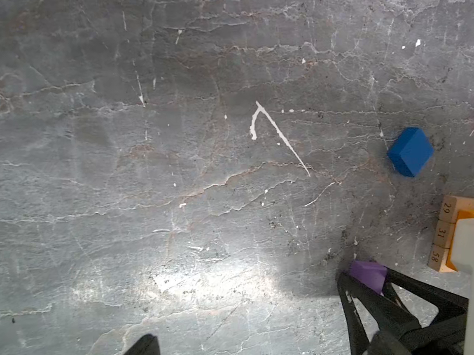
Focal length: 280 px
After applying np.flipud to the image, which would appear higher, the blue wooden cube near (409,150) or the partly built tower?
the partly built tower

Treating the image as a 2D array with row 0 at the bottom, is the partly built tower in a higher-numbered row than the blue wooden cube near (409,150)?
no

